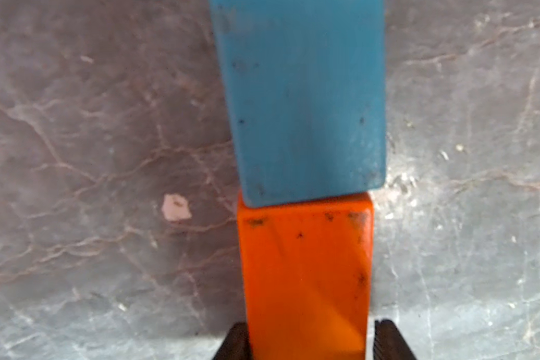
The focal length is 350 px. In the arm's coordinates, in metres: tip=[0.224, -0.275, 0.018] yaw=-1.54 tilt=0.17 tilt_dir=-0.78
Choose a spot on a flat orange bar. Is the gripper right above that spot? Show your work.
Flat orange bar: pixel (306, 274)
Spot straight below the gripper: (313, 338)
Error right in the image ≈ -0.002 m
Error up in the image ≈ 0.027 m
Image right, in the arm's axes = (cos(yaw), sin(yaw)) = (cos(-1.54), sin(-1.54)) = (0.031, -1.000)
Image up, in the arm's axes = (-sin(yaw), cos(yaw)) = (1.000, 0.031)
Move = error right · image right + error up · image up = -0.002 · (0.031, -1.000) + 0.027 · (1.000, 0.031) = (0.027, 0.003) m
Goal = tip + move = (0.224, -0.275) + (0.027, 0.003) = (0.251, -0.272) m
Length of the move = √(0.027² + 0.003²) = 0.027 m
Lined up (within 0.02 m)? 0.027 ≥ 0.02, so no
